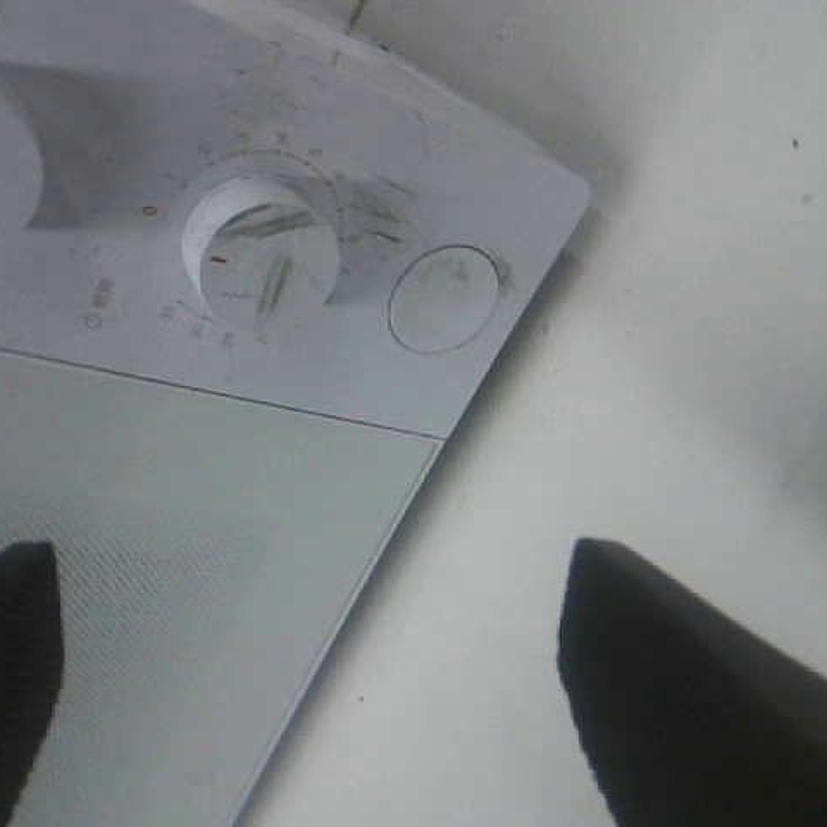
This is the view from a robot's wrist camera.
Input: If the round dial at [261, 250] started tipping sideways toward the round button at [443, 300], which side of the round dial, left or right as the camera sees it, would need a brace?
1: right
2: left
Output: 1
Input: Suppose I flip the picture like a mirror. Where does the round button at [443, 300] land relative to the round dial: right or left?
1: right
2: left
Output: 2
